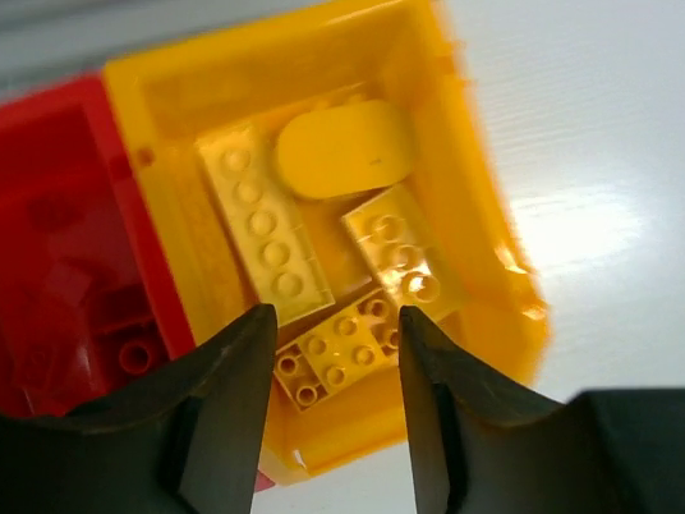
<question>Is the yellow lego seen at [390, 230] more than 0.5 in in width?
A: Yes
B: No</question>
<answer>A</answer>
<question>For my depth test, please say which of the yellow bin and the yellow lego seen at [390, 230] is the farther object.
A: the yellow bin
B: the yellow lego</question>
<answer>B</answer>
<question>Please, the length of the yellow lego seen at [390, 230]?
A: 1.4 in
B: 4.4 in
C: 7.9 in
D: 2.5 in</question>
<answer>D</answer>
